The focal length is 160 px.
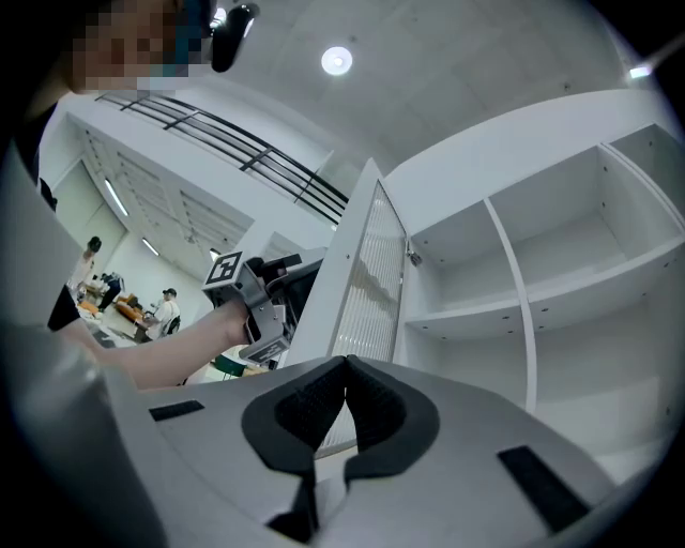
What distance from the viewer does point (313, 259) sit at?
0.215 m

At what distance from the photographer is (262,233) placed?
146.9 centimetres

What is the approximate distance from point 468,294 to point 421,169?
4.734 feet

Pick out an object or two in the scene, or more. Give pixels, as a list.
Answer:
- door (369, 289)

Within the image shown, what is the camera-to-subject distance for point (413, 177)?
4.618 ft

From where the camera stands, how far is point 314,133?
2.849 meters

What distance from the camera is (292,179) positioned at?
7.124 feet

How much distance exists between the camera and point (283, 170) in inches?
82.87

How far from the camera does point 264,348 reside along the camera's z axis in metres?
0.156

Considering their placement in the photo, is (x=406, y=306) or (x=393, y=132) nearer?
(x=406, y=306)

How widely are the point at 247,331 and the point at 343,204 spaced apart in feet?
8.828

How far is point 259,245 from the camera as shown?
1.429m

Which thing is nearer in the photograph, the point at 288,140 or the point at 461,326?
the point at 461,326

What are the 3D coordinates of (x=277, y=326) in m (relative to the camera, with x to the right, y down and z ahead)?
(-0.075, 0.060, 0.166)

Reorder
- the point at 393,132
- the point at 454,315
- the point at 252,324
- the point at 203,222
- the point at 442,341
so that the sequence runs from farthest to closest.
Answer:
the point at 393,132 → the point at 203,222 → the point at 442,341 → the point at 454,315 → the point at 252,324

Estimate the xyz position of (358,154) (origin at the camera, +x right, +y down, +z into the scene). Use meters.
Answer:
(0.277, -2.622, 3.109)

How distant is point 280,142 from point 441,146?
113.05 inches

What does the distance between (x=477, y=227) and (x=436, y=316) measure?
34.0 cm
